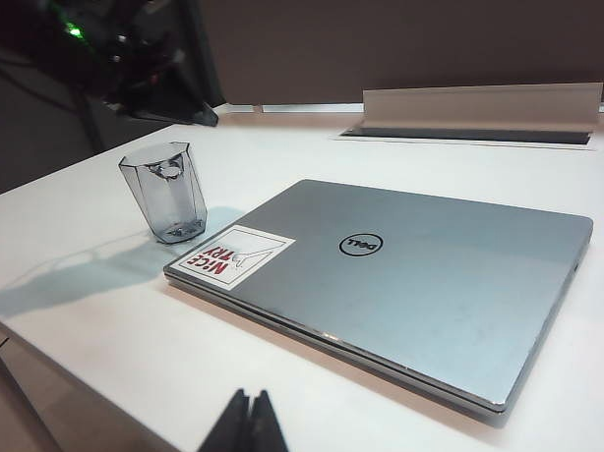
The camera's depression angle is 27 degrees.
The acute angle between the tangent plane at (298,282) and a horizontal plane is 1 degree.
